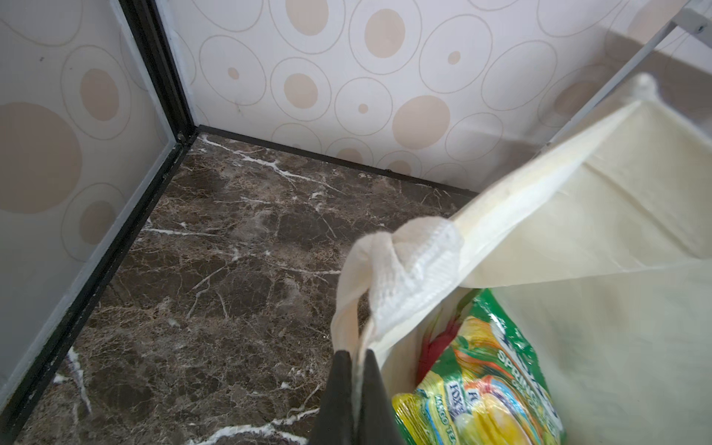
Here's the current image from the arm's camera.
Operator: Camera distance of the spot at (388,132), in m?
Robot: approximately 0.481 meters
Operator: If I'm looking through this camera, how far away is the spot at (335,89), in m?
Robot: approximately 0.423 meters
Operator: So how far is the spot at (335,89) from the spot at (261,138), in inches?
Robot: approximately 7.2 inches
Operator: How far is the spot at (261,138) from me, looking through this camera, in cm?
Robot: approximately 50.3 centimeters
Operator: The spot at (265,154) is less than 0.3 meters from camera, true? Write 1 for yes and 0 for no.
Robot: 0
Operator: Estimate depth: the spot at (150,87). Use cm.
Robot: approximately 39.6 centimeters
